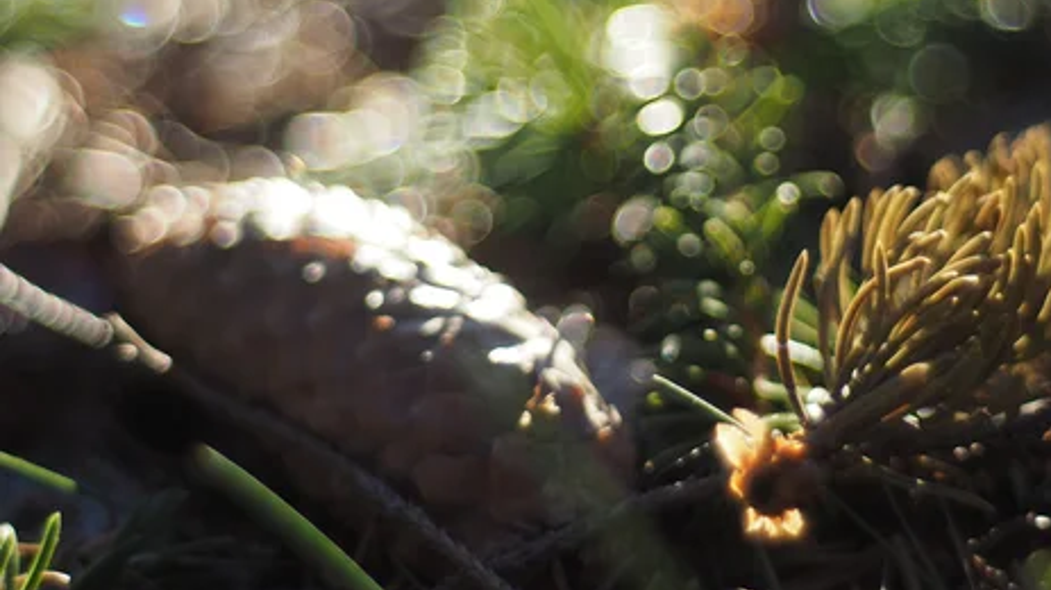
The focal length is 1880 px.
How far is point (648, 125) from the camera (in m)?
0.269
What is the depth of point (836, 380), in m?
0.212
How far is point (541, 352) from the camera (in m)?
0.220
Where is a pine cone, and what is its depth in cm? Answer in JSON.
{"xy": [377, 348], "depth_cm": 21.9}
